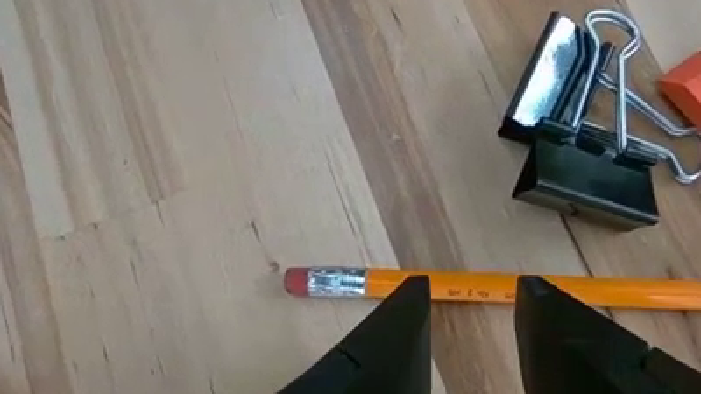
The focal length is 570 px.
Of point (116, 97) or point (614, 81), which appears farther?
point (116, 97)

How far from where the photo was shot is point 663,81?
0.145 metres

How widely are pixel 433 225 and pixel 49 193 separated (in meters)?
0.107

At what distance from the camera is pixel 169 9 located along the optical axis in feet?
0.591

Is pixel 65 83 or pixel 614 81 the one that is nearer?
pixel 614 81

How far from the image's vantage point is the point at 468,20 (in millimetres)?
165

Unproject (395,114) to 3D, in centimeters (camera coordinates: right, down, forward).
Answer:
(1.3, -2.3, 16.1)

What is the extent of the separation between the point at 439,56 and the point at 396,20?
1.7cm

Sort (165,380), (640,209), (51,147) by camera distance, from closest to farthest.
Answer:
1. (640,209)
2. (165,380)
3. (51,147)

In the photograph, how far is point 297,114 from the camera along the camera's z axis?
0.543 feet

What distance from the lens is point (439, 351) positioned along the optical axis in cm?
14.3

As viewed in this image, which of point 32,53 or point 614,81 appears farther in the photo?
point 32,53

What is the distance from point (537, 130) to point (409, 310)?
0.072 meters

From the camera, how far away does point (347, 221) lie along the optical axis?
0.510ft

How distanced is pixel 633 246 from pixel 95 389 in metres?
0.143

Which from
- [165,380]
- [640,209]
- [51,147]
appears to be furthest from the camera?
[51,147]

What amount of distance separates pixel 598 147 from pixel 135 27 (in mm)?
138

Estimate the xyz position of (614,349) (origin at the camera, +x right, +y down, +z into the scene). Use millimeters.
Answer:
(34, 20, 70)

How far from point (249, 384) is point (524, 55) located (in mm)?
116

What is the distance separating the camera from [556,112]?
0.460 ft

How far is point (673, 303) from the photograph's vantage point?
133 mm

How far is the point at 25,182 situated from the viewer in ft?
0.566

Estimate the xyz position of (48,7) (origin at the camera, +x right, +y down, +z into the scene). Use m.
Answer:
(-0.090, -0.057, 0.186)
